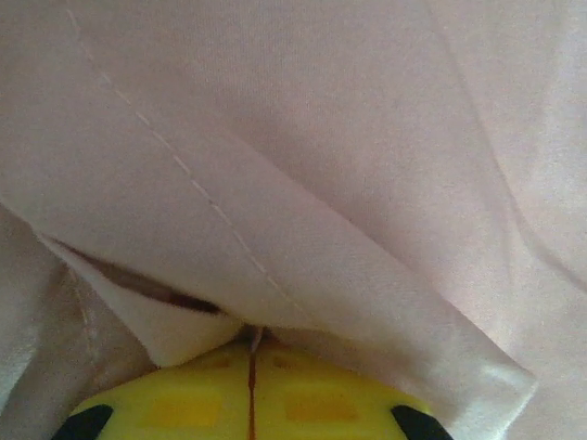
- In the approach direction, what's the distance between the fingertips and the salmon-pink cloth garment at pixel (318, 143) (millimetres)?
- ~13mm
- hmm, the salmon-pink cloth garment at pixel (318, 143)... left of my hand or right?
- right
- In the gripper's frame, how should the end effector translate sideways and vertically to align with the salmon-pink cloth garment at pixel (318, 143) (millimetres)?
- right 13mm / up 46mm
